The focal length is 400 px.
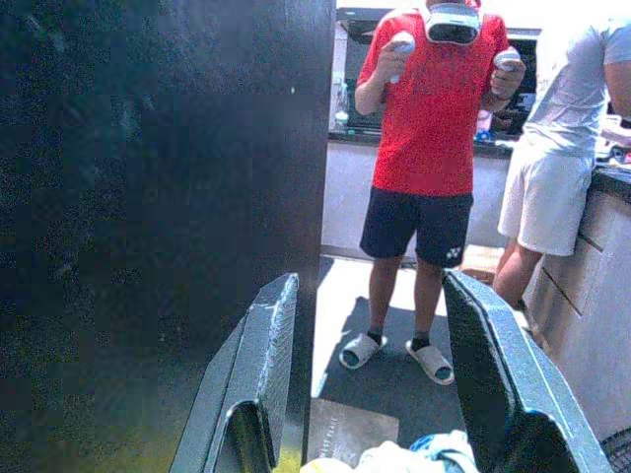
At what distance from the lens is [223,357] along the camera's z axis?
3.18 inches

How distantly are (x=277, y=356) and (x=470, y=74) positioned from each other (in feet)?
3.955

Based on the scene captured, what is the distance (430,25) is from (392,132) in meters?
0.294

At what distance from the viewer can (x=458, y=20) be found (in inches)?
40.43

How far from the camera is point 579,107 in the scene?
1198 millimetres

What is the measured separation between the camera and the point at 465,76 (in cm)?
110.4

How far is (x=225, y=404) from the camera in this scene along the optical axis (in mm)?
70

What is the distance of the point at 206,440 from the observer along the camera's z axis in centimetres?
6.6

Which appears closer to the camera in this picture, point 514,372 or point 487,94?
point 514,372

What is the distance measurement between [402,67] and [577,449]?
1.086 meters

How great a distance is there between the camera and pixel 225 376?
0.076 meters

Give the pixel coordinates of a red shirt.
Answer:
(429, 109)

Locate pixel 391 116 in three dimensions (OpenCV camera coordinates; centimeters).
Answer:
(21.3, -35.4, 118.4)

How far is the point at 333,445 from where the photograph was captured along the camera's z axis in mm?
1086

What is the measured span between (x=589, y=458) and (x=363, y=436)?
1197mm

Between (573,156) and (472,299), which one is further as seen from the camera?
(573,156)

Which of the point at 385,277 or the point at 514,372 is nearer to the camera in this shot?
the point at 514,372

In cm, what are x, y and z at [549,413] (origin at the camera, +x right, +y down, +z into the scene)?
(3.8, 2.9, 6.6)
